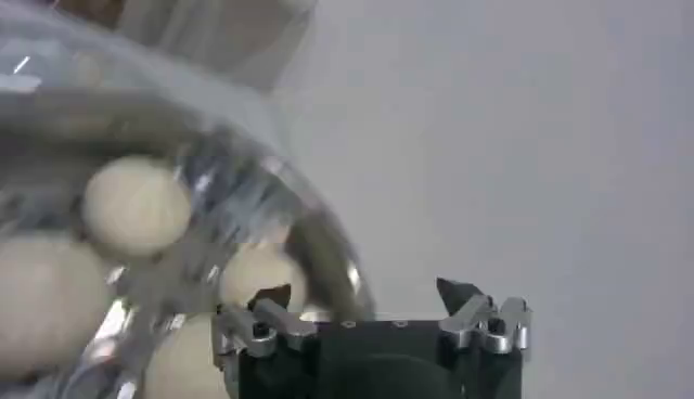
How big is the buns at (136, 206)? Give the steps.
Real size: about 7.5 cm
Edges: (106, 165), (165, 246)
Size in pixels = sqrt((165 - 106)^2 + (246 - 165)^2) = 100 px
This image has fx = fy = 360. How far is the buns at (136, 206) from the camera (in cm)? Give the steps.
Depth = focal length * real size / size in pixels = 360 * 7.5 / 100 = 27.0 cm
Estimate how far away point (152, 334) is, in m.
0.25
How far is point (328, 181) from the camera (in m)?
0.63
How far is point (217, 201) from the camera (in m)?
0.34
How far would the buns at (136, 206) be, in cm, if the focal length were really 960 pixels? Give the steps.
Depth = focal length * real size / size in pixels = 960 * 7.5 / 100 = 72.0 cm
